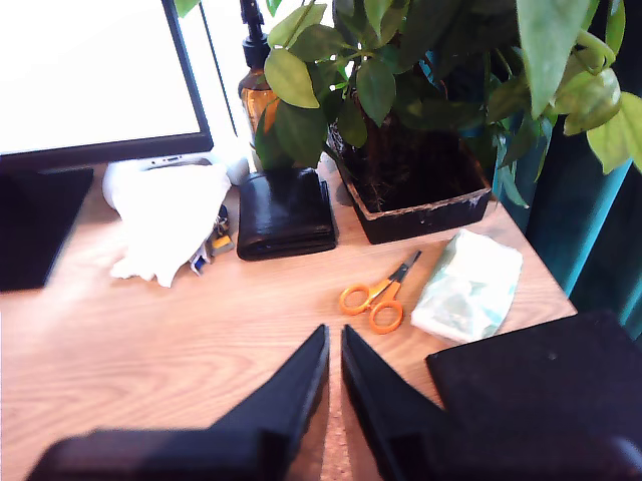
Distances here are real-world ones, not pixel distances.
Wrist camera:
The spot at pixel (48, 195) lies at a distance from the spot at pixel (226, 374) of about 338 millimetres.
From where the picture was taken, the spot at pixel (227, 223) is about 465 millimetres away.
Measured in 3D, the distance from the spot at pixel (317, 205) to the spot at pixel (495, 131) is 190 millimetres.
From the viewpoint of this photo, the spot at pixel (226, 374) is 357 millimetres away.
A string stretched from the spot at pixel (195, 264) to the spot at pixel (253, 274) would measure 56 millimetres.
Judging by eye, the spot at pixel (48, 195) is 531 millimetres from the camera.
